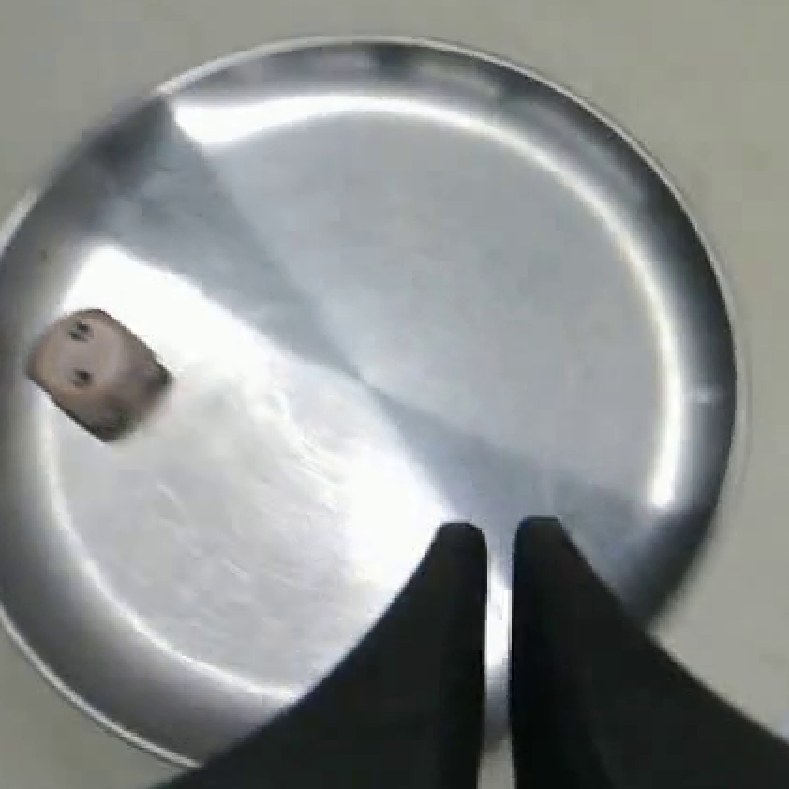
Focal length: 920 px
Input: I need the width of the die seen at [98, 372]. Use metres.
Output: roughly 0.042 metres
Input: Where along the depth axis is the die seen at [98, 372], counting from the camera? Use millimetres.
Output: 287 millimetres from the camera.
